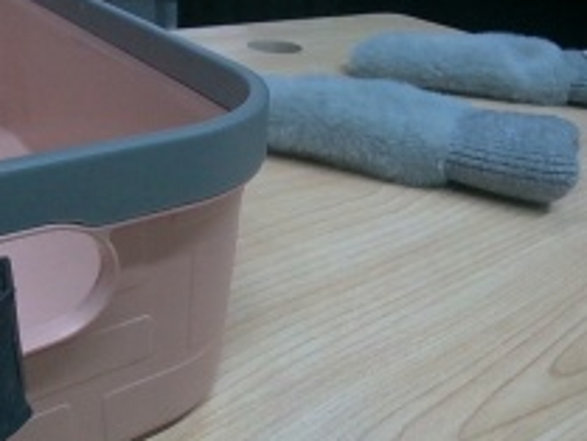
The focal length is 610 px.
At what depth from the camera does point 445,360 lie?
0.673 feet

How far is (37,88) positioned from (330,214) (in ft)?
0.490

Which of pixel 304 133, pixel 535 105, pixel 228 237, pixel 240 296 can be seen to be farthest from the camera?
pixel 535 105

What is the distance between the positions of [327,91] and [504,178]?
10.8 cm

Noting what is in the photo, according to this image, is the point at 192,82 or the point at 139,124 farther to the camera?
the point at 139,124

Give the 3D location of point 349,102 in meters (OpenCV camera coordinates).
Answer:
(0.030, -0.064, 0.340)

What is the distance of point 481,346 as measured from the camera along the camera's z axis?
8.43 inches

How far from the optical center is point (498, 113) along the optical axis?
330 millimetres

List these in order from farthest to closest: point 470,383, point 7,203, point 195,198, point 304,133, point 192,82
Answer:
point 304,133 → point 470,383 → point 192,82 → point 195,198 → point 7,203

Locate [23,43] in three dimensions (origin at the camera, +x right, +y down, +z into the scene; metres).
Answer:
(-0.127, -0.083, 0.286)

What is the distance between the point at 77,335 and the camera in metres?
0.122

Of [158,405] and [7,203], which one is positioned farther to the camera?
[158,405]

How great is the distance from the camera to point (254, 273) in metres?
0.240

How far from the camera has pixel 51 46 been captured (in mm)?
259

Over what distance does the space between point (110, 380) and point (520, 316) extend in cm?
15.8

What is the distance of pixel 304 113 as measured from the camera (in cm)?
34.8

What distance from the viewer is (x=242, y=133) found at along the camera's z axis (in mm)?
129

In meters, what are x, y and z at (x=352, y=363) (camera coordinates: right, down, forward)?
(0.019, 0.047, 0.199)

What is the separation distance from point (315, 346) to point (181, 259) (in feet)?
0.275

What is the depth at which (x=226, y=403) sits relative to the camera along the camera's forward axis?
17.8cm

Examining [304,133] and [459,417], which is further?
[304,133]

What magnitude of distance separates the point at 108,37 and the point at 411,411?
16.1 cm
